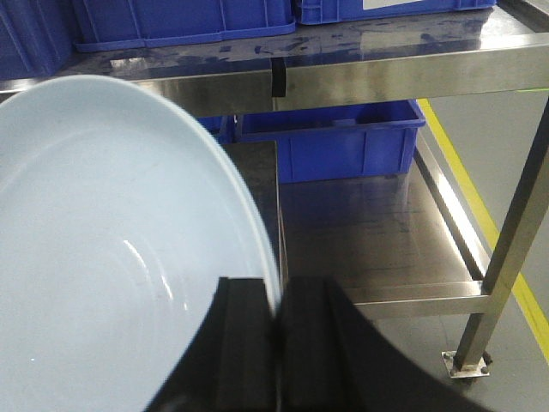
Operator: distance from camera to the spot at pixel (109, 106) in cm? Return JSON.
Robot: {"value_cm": 15.9}
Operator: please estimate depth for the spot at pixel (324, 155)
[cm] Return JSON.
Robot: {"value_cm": 113.3}
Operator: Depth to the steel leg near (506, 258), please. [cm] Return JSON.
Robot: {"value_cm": 77.8}
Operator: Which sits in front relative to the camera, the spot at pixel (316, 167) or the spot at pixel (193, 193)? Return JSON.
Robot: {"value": "spot at pixel (193, 193)"}
